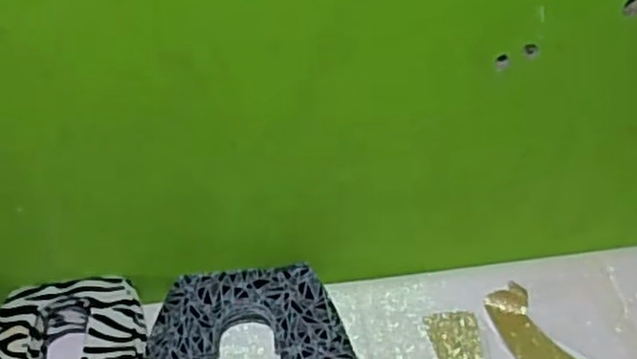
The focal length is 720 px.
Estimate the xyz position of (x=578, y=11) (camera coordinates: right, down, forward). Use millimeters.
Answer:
(221, -143, 624)

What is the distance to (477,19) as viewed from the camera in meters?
0.62

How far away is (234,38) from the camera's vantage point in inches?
23.91

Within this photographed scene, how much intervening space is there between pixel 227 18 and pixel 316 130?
14.1 centimetres

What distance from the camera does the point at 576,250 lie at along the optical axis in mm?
808

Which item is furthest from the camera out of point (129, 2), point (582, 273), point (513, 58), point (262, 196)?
point (582, 273)

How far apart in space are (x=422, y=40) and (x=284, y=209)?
220 mm

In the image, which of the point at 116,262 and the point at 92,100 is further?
the point at 116,262

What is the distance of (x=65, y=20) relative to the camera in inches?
22.65

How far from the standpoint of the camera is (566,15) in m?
0.62

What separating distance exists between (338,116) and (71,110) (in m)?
0.24

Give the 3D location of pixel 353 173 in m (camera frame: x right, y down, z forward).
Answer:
(0.034, -0.006, 0.714)

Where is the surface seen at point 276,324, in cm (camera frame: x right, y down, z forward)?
(-4.3, 14.8, 73.1)

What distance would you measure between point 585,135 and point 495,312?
204mm

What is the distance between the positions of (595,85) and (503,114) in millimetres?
84

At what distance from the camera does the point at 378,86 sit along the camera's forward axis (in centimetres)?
65.7

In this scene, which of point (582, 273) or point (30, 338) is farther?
point (582, 273)

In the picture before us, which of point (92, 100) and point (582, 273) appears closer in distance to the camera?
point (92, 100)

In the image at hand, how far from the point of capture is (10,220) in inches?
27.20

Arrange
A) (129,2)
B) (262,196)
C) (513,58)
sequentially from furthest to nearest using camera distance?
(262,196), (513,58), (129,2)

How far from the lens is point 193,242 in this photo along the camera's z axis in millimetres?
762

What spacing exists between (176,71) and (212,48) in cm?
3.8

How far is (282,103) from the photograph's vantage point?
655 millimetres
